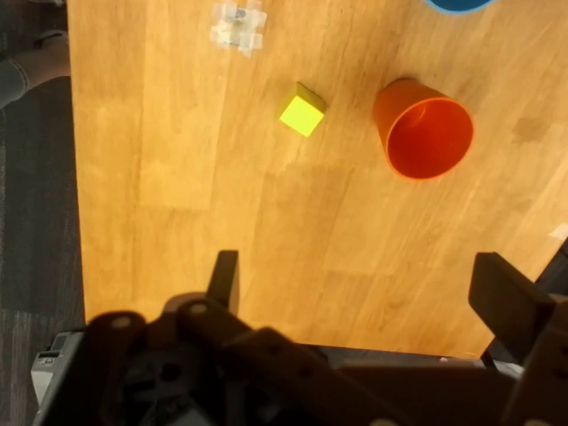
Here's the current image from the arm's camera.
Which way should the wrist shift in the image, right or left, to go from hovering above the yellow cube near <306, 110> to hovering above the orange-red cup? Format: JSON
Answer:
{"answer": "right"}
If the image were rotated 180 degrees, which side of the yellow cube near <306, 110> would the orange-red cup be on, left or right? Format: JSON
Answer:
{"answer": "left"}
